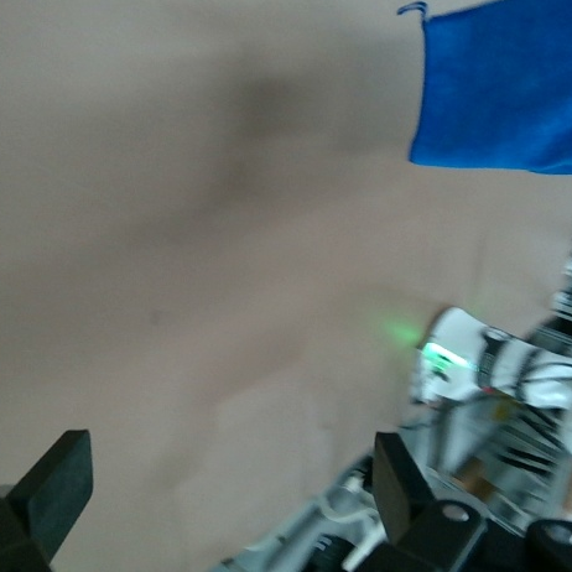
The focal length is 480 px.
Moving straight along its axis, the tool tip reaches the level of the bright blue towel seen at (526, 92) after 251 mm.
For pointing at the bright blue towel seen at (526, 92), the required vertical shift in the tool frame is up.
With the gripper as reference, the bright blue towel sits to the right.
